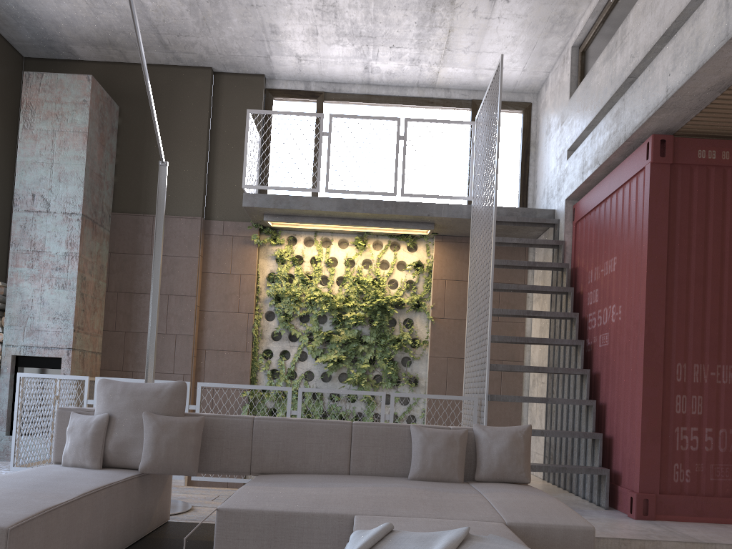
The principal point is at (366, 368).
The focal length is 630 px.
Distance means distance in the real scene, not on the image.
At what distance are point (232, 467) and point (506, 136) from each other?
21.1ft

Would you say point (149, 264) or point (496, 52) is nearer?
point (496, 52)

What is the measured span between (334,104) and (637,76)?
4.23m

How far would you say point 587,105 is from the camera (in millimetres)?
6397

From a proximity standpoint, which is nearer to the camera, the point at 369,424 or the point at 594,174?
the point at 369,424

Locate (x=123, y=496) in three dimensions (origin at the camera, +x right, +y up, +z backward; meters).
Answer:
(-1.31, -0.69, -3.38)

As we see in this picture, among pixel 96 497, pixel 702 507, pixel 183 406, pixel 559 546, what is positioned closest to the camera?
pixel 559 546

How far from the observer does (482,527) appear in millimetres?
2599

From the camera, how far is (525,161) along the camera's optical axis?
8.35m

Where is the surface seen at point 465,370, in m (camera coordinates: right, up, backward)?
(1.12, -0.02, -7.07)

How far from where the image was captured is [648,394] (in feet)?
16.4

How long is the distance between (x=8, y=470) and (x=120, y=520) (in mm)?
3916

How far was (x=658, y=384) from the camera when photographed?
197 inches

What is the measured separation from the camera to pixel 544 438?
7.21 metres

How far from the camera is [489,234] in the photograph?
608cm

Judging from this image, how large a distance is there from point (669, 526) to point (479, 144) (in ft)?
14.6

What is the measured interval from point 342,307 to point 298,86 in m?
3.05

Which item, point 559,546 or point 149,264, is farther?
point 149,264

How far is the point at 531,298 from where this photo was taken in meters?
8.12

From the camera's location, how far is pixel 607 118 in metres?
5.81

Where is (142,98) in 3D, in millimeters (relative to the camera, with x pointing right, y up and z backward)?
(-2901, 3514, -8139)

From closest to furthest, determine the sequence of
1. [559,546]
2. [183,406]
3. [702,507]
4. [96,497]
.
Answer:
[559,546]
[96,497]
[183,406]
[702,507]

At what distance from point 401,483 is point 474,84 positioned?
6541 mm
